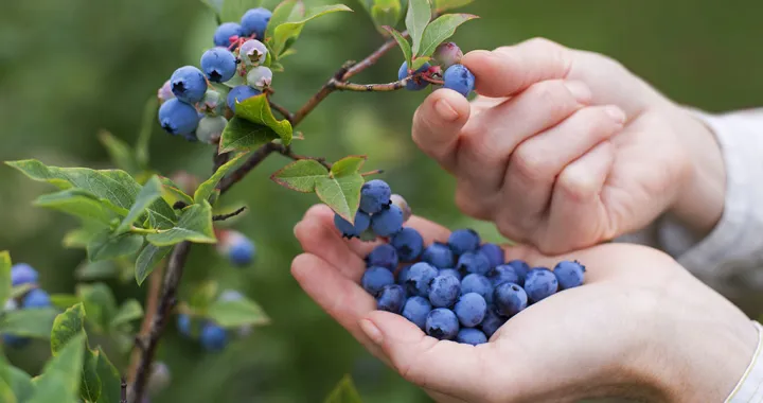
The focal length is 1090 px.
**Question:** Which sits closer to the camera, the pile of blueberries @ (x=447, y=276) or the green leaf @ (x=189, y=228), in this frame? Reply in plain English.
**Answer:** Of the pile of blueberries @ (x=447, y=276) and the green leaf @ (x=189, y=228), the lower depth value goes to the green leaf.

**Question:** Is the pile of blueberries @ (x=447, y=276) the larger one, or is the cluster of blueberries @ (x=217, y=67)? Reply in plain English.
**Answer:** Of the pile of blueberries @ (x=447, y=276) and the cluster of blueberries @ (x=217, y=67), the object with the longer maximum extent is the pile of blueberries.

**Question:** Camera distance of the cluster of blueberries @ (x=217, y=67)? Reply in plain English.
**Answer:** The distance between the lens and the cluster of blueberries @ (x=217, y=67) is 478 mm.

